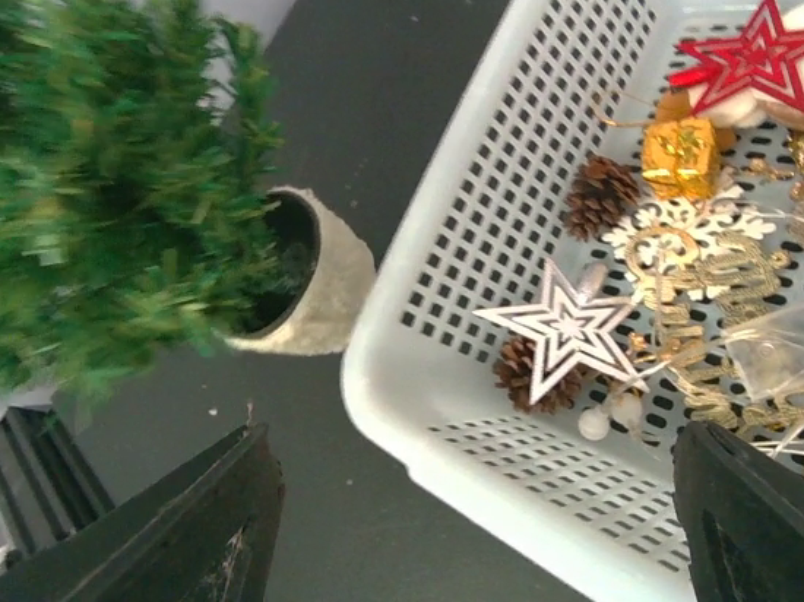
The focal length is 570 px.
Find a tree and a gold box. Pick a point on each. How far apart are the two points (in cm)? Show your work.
Tree: at (119, 180), depth: about 21.3 cm
Gold box: at (680, 154), depth: about 29.0 cm
Difference in the image plane: about 24.1 cm
Depth difference = 29.0 - 21.3 = 7.7 cm
Distance = sqrt(difference in the image plane^2 + depth difference^2) = sqrt(24.1^2 + 7.7^2) = 25.3 cm
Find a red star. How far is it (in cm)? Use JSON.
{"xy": [759, 51], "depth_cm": 30.3}
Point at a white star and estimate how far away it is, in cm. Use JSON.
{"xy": [569, 325], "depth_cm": 29.4}
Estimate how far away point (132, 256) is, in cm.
22.0
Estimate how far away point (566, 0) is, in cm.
31.4
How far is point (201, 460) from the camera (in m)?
0.08
